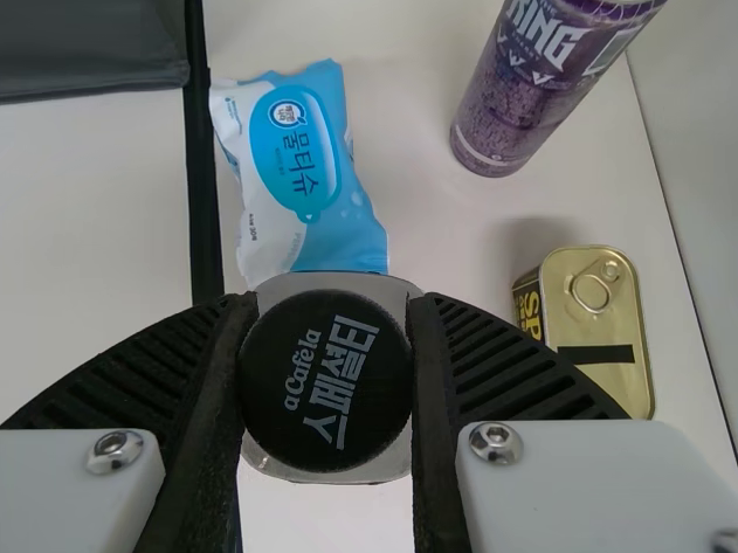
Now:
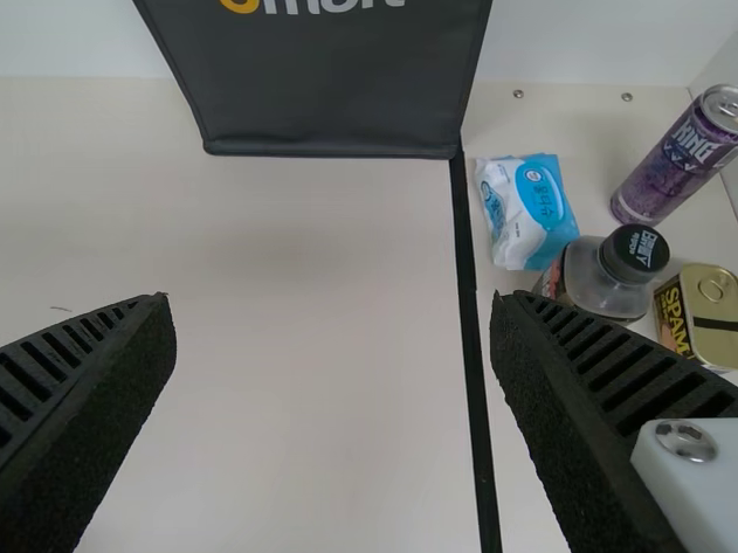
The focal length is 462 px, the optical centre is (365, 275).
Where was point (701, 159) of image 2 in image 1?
[557, 62]
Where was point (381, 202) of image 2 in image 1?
[63, 182]
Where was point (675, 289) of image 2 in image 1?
[534, 294]
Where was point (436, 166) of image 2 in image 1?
[164, 99]
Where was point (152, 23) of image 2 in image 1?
out of view
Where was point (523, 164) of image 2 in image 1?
[270, 91]
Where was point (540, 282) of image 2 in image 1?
hidden
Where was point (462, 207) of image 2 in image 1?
[203, 173]
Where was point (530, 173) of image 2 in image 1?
[281, 109]
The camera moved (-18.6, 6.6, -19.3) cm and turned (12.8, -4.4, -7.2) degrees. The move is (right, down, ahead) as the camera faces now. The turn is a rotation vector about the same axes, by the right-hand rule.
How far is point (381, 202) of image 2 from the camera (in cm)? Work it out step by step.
Same point in image 1: (63, 182)
Lens distortion: small
With the camera's turn undone = (63, 182) rotated by (-12.8, 4.4, 7.2) degrees = (125, 256)
Shift in x = 125 - 381 = -256 px
Pixels from centre = 125 - 365 = -240 px
Depth = (focal length * move right - pixels from centre * move ahead) / shift = (462 * (-18.6) - (-240) * (-19.3)) / (-256) = (-8593.2 - 4632) / (-256) = -13225.2 / (-256) = 51.7 cm
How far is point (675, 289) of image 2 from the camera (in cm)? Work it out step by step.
Same point in image 1: (534, 294)
Lens distortion: small
With the camera's turn undone = (534, 294) rotated by (-12.8, 4.4, 7.2) degrees = (573, 428)
Shift in y = 428 - 289 = 139 px
Pixels from centre = 428 - 275 = 153 px
Depth = (focal length * move down - pixels from centre * move ahead) / shift = (462 * 6.6 - 153 * (-19.3)) / 139 = (3049.2 - (-2952.9)) / 139 = 6002.1 / 139 = 43.2 cm
